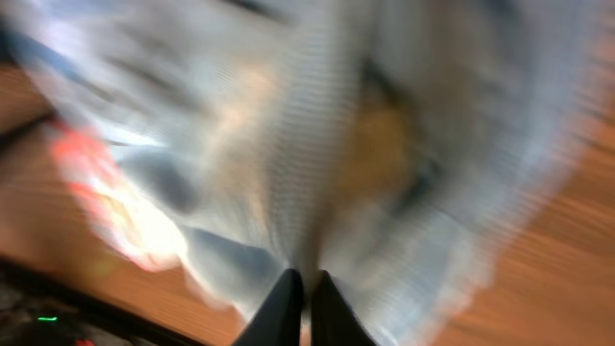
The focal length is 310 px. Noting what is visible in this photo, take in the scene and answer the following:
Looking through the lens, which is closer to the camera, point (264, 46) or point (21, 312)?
point (264, 46)

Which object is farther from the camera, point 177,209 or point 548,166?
point 177,209

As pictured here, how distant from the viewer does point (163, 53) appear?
15.4 cm

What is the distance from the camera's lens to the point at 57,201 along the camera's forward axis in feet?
0.869

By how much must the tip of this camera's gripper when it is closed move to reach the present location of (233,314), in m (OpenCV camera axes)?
(-0.065, 0.096, 0.190)

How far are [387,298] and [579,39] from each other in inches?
6.22

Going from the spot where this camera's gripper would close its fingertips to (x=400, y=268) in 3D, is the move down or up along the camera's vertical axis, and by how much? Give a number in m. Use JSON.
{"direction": "down", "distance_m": 0.021}

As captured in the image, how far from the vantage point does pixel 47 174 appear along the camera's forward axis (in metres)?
0.246

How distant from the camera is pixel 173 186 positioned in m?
0.206

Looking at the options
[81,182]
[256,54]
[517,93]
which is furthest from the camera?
[81,182]

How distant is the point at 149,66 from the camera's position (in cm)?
16.2

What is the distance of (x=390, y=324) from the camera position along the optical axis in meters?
0.206

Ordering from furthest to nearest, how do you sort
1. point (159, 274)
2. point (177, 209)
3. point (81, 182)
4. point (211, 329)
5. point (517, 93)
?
point (211, 329) → point (159, 274) → point (81, 182) → point (177, 209) → point (517, 93)

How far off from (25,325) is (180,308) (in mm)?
183

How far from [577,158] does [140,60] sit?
0.672 feet

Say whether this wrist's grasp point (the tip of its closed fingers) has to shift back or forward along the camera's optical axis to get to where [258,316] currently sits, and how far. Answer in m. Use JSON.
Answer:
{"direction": "back", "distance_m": 0.031}

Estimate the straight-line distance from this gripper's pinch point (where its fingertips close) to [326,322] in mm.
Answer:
33

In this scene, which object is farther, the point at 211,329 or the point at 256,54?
the point at 211,329

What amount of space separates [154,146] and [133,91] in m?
0.035

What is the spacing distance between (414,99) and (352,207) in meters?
0.064

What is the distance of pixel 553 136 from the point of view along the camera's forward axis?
0.121 m

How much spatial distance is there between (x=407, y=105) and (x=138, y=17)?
13.1 centimetres

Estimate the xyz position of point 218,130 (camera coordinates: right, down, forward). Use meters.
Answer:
(-0.047, -0.022, 0.168)

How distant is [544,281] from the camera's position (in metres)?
0.162

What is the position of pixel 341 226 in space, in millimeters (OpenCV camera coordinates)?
(20, 30, 170)

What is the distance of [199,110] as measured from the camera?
0.166 m

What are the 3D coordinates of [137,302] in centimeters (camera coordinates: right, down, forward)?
(-18.2, 14.2, 33.7)
